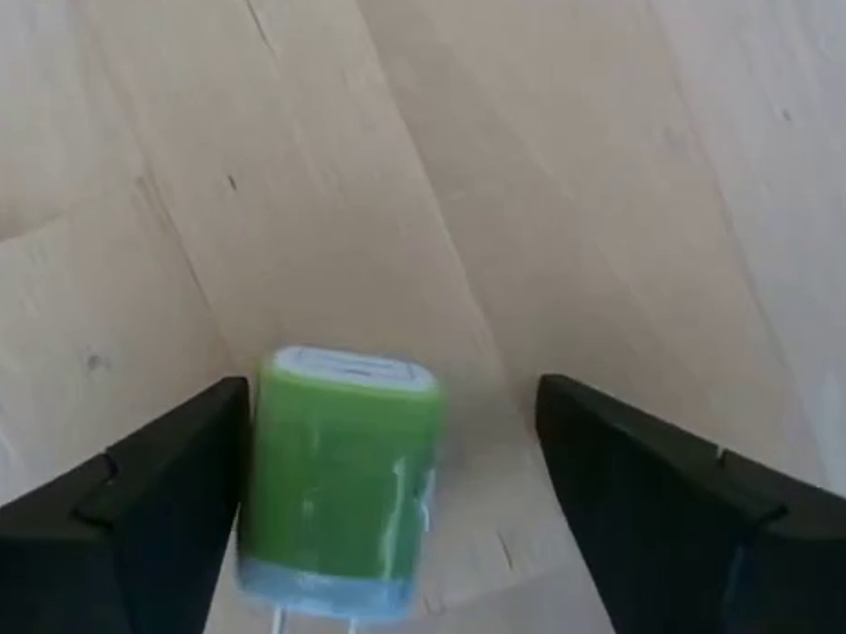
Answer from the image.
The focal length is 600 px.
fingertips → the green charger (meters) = 0.030
